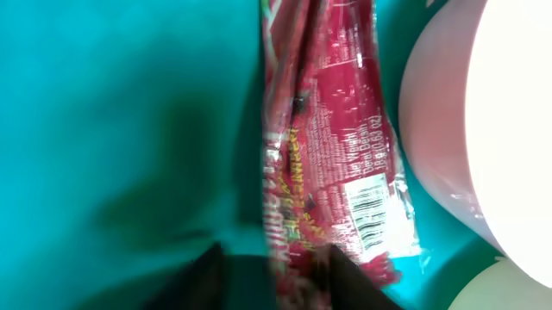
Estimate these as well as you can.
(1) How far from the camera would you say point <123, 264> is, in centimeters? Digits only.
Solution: 10.3
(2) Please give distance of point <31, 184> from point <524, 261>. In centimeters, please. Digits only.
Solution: 15.5
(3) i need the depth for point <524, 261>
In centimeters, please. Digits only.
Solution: 7.9
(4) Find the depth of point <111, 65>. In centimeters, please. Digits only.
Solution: 9.3
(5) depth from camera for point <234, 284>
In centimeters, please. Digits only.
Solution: 11.2
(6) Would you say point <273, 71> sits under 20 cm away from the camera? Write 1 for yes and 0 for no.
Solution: 1
